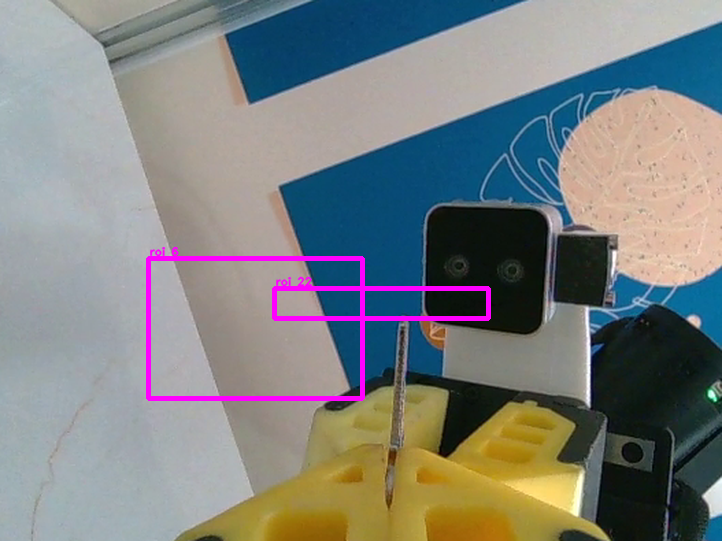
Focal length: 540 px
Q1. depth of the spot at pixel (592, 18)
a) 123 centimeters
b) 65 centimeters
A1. b

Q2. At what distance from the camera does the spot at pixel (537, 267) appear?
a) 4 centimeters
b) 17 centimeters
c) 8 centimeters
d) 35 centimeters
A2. b

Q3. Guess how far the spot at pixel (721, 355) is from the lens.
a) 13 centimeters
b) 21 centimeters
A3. b

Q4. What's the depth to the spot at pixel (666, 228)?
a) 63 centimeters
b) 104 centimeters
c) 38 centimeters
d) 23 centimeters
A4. a

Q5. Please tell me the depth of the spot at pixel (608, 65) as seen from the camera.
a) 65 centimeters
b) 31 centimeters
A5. a

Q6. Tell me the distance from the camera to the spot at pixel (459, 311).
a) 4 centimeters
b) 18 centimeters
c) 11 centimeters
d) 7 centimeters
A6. b

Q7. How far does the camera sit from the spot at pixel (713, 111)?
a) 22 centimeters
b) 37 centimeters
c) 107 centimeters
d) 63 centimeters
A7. d

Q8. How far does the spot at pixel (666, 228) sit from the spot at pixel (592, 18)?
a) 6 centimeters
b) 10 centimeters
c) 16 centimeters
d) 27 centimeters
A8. d

